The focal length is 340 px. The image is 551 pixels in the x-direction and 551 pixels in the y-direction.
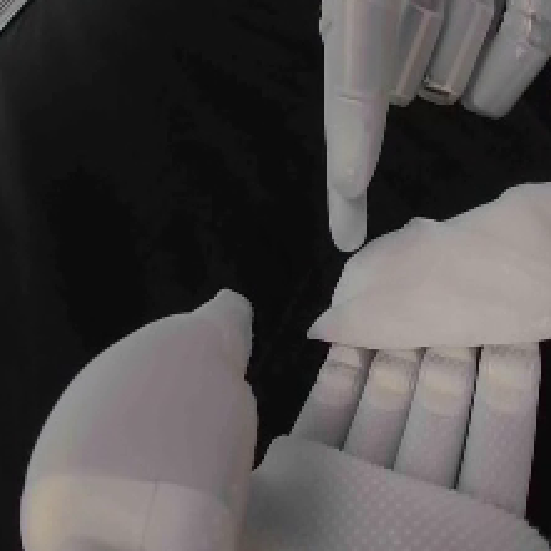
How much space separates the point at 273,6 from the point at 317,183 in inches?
16.98

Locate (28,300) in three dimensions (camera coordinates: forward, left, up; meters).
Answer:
(0.605, 0.521, -0.040)

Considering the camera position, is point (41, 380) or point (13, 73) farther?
point (13, 73)

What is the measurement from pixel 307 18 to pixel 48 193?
0.694 metres

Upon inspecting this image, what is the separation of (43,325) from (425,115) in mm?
844

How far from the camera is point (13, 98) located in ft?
2.456

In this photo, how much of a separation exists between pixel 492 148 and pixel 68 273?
89.1 centimetres

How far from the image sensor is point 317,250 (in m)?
0.597

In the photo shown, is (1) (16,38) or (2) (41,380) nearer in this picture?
(2) (41,380)

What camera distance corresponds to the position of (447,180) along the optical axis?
58.8 cm

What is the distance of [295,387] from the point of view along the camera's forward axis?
0.543 m

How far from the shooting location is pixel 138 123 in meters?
0.693

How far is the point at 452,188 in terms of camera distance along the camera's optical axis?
0.585 meters

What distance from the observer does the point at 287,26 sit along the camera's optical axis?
73.6 cm

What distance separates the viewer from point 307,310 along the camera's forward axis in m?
0.572

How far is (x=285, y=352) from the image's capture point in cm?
55.8

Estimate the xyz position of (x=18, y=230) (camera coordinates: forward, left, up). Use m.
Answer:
(0.646, 0.590, 0.086)

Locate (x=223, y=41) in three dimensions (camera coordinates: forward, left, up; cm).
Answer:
(73.8, 12.2, 45.0)

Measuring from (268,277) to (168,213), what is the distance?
223 millimetres

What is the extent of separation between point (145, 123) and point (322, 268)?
1.515 feet
